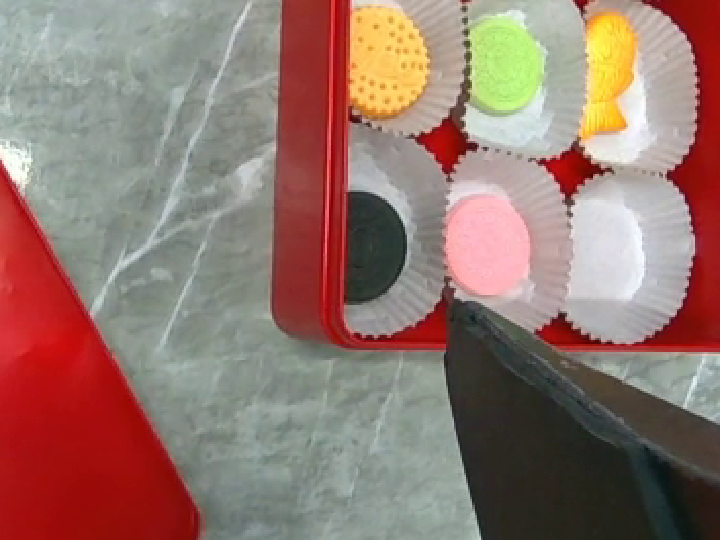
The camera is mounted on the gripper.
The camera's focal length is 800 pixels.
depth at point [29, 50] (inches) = 11.6
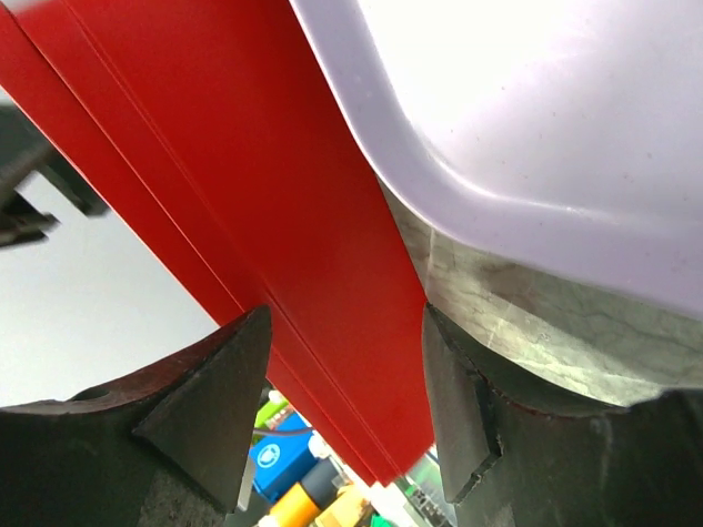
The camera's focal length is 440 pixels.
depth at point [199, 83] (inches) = 4.5
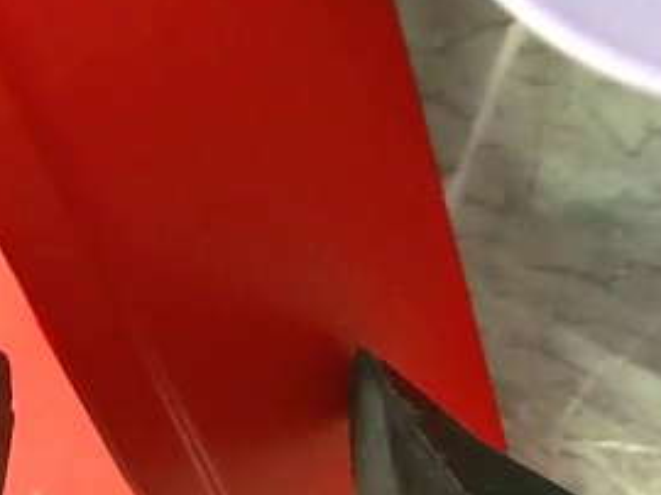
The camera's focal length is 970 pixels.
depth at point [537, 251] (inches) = 5.7
